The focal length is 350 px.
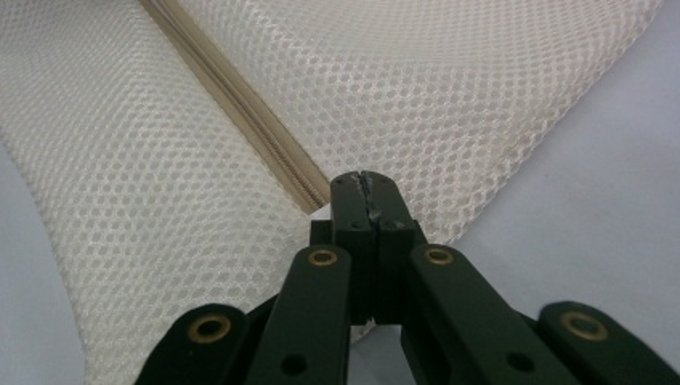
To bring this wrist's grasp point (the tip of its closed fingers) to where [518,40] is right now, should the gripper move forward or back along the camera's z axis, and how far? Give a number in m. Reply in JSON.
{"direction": "forward", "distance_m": 0.028}

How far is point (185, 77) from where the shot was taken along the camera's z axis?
0.15 metres

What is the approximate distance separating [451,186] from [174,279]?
3.24 inches

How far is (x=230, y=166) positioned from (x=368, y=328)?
66 millimetres

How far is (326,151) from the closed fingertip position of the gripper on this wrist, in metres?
0.03

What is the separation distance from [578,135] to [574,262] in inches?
1.86

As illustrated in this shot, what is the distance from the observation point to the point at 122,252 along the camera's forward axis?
0.10 m

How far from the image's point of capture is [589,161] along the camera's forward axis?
0.381ft

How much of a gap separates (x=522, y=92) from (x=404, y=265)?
0.07 meters

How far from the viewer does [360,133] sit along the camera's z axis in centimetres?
11.2

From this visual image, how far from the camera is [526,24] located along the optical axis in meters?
0.15

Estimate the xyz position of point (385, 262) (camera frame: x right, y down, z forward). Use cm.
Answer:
(1.0, 1.5, 7.6)

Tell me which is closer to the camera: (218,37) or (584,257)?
(584,257)

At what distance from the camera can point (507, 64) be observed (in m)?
0.12

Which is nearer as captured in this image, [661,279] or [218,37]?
[661,279]

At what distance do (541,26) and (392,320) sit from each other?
0.14 meters

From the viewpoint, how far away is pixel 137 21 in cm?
17.3

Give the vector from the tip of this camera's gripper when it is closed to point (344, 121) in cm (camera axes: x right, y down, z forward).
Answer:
(-0.7, -3.2, 0.2)

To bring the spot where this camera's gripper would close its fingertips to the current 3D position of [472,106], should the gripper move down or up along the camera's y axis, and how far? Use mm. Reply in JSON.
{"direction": "up", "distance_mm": 36}

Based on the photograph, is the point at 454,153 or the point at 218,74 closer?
the point at 454,153

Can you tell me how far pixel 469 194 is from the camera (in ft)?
0.32

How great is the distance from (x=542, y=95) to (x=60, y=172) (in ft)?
0.54

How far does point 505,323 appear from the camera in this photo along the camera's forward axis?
0.05 metres

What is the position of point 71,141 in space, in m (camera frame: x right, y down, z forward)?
(-0.103, -0.020, 0.133)

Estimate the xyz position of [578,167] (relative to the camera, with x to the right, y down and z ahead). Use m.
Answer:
(0.080, -0.009, 0.116)
